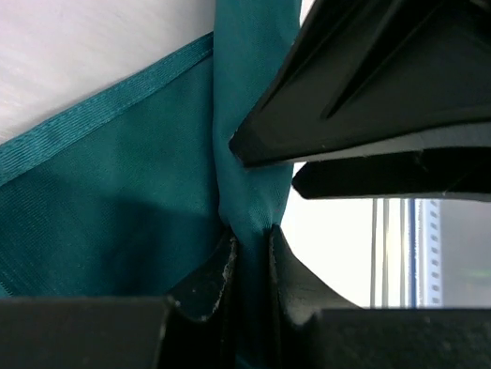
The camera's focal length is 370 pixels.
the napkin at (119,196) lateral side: Left.
